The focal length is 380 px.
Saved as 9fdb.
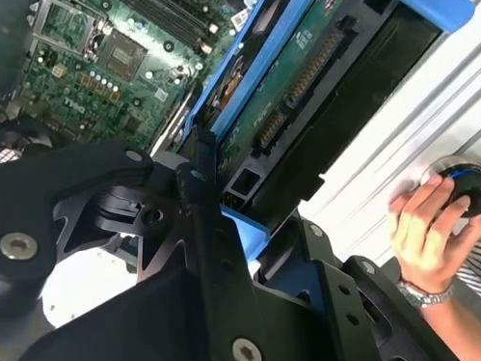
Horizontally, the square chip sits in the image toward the left.
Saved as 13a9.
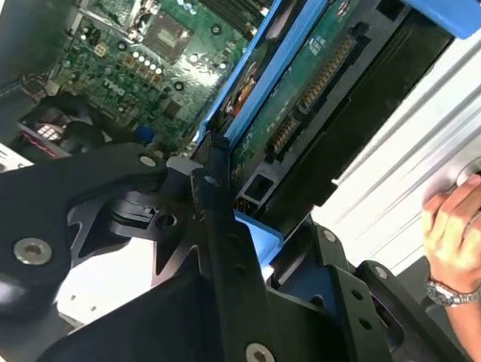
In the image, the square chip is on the left.
